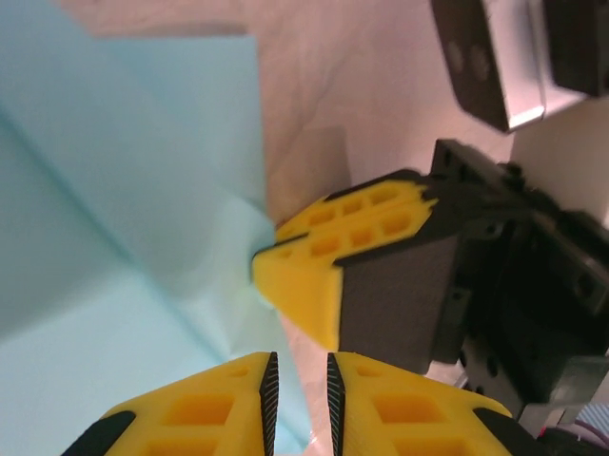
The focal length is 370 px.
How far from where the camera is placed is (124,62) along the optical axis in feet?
0.297

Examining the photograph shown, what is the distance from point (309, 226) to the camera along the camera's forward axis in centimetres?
13.6

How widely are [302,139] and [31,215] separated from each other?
0.090 m

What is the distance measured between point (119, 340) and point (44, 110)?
6.5 cm

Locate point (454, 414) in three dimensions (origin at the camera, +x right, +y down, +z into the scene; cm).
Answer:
(2.5, 3.0, 6.0)

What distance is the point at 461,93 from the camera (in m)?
0.123

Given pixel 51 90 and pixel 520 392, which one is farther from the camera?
pixel 520 392

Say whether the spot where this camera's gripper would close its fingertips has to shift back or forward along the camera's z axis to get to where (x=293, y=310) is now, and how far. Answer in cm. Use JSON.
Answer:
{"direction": "forward", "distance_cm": 3.3}

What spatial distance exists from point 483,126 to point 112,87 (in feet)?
0.851

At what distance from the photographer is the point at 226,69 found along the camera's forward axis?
11.1 cm

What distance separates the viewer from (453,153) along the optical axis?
0.486 ft

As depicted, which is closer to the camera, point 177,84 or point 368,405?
point 368,405

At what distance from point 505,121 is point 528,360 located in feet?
0.225

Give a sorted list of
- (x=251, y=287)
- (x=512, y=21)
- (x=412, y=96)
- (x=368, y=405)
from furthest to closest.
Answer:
(x=412, y=96) → (x=251, y=287) → (x=512, y=21) → (x=368, y=405)

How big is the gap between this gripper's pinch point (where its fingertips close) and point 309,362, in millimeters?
99

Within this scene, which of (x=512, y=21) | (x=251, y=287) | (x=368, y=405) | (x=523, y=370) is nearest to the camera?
(x=368, y=405)

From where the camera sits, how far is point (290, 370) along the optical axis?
6.89 inches

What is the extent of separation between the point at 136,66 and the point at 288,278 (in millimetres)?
74

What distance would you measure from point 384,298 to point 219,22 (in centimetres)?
9.4

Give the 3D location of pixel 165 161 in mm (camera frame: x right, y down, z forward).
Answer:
(-38, -19, 105)

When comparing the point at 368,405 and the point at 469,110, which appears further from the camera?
the point at 469,110

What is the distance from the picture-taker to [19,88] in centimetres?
7.8

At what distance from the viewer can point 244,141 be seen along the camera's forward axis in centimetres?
12.2

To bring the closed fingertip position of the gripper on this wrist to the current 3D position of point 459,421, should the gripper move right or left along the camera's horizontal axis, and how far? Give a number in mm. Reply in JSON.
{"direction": "right", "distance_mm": 24}

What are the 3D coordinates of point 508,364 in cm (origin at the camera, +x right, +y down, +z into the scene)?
(6.4, 4.2, 11.4)

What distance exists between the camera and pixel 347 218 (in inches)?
5.13

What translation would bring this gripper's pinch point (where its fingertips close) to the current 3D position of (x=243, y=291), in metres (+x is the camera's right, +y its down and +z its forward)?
(-0.021, -0.012, 0.045)
